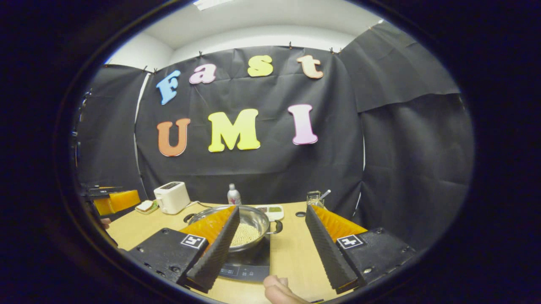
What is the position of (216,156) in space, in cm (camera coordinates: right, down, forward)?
(-37.6, 0.5, 87.5)

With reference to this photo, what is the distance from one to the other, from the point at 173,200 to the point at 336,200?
3.512ft

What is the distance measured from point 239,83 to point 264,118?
0.38 metres

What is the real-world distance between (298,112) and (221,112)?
534 millimetres

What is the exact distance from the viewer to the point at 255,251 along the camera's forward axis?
0.31m

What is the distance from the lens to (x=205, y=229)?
9.0 centimetres

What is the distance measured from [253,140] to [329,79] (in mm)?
805

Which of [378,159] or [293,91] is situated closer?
[378,159]

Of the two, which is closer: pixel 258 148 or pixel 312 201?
pixel 312 201

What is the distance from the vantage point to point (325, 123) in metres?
0.86

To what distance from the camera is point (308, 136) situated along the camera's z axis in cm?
85.1

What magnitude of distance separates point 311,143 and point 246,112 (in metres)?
0.49

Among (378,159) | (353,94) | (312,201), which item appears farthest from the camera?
(353,94)

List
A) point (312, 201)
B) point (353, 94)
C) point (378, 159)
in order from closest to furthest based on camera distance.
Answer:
point (312, 201)
point (378, 159)
point (353, 94)

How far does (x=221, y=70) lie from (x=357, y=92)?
109.5 cm

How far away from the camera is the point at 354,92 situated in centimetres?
80.1

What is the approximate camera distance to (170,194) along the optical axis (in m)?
0.56

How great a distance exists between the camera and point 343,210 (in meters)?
0.87

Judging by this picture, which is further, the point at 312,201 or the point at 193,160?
the point at 193,160

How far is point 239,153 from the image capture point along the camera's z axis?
883mm

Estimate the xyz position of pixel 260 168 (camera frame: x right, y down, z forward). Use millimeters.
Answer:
(-69, 95, 875)

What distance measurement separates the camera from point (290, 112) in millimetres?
862

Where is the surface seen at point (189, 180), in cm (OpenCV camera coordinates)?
(-60.5, 21.1, 85.8)
